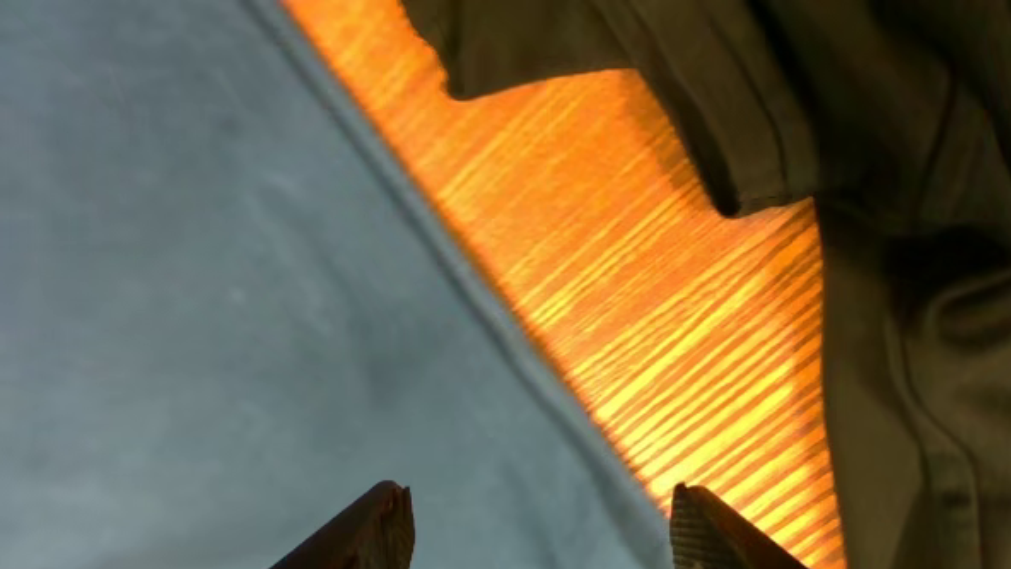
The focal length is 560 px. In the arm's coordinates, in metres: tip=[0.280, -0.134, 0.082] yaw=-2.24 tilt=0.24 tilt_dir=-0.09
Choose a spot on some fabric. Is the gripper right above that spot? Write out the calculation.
Fabric: pixel (267, 352)
Going straight down, the gripper lands at: (580, 346)
Error right in the image ≈ -0.118 m
Error up in the image ≈ -0.010 m
Image right, in the arm's axes = (cos(yaw), sin(yaw)) = (cos(-2.24), sin(-2.24)) = (-0.620, -0.784)
Image up, in the arm's axes = (-sin(yaw), cos(yaw)) = (0.784, -0.620)
Move = error right * image right + error up * image up = -0.118 * (-0.620, -0.784) + (-0.010) * (0.784, -0.620) = (0.065, 0.099) m
Goal = tip + move = (0.280, -0.134) + (0.065, 0.099) = (0.345, -0.035) m
Distance to move = sqrt(0.065^2 + 0.099^2) = 0.118 m
Lined up (within 0.02 m)? 0.118 >= 0.02, so no
